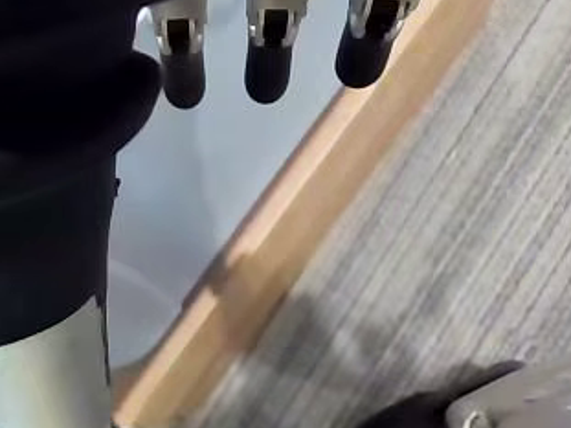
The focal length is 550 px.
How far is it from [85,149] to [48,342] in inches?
0.92

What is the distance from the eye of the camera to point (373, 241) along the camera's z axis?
0.604 m

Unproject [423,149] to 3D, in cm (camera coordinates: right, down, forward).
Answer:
(13.8, -6.7, 61.8)

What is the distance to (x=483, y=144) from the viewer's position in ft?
2.002

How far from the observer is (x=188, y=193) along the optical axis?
296mm

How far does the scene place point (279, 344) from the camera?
1.949 feet

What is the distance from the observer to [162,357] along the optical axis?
1.356 ft

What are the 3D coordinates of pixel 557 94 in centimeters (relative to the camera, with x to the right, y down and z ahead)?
(25.9, -11.7, 61.0)

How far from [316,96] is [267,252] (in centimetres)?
13.1

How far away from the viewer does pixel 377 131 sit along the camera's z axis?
0.533m

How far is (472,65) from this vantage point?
2.067ft

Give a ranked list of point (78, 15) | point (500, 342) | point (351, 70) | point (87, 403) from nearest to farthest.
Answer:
1. point (78, 15)
2. point (87, 403)
3. point (351, 70)
4. point (500, 342)

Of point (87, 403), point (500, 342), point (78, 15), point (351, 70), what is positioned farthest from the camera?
point (500, 342)

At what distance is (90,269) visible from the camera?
0.207 feet

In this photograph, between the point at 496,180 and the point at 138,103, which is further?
the point at 496,180

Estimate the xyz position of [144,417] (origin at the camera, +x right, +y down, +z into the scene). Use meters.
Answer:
(-0.112, 0.162, 0.432)

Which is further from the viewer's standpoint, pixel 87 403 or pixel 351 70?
pixel 351 70

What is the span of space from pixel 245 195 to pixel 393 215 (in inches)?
9.87

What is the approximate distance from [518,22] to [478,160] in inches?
5.95

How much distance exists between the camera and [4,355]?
0.057m

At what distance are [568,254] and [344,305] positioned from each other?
0.677 ft

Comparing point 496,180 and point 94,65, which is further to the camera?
point 496,180
